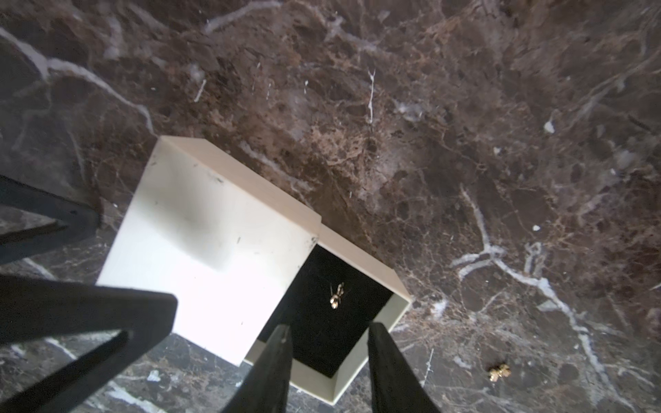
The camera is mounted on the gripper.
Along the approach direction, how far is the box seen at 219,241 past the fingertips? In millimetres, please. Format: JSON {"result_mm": 24}
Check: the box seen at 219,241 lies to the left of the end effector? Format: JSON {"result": true}
